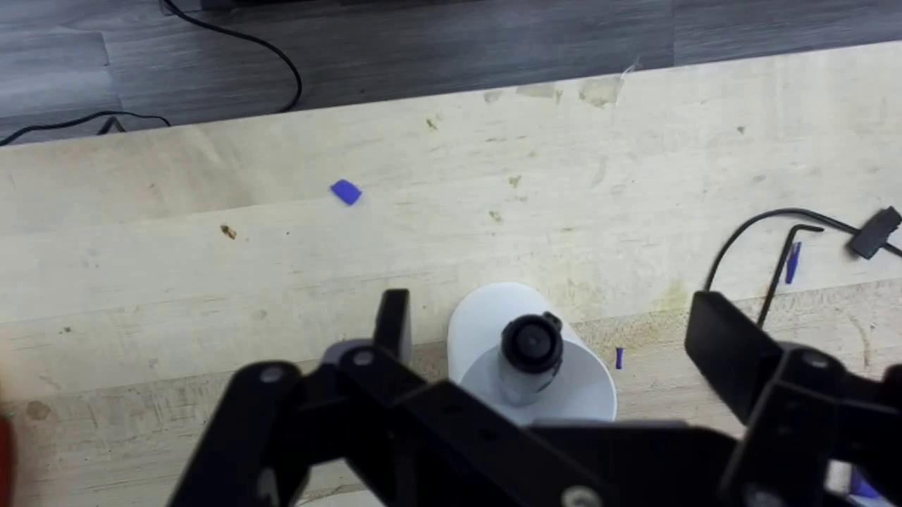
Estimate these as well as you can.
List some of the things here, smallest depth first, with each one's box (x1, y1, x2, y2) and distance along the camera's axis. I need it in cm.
- white plastic stand: [447, 282, 617, 425], 23.0 cm
- blue plastic piece: [330, 179, 362, 206], 27.3 cm
- red object: [0, 415, 13, 507], 29.1 cm

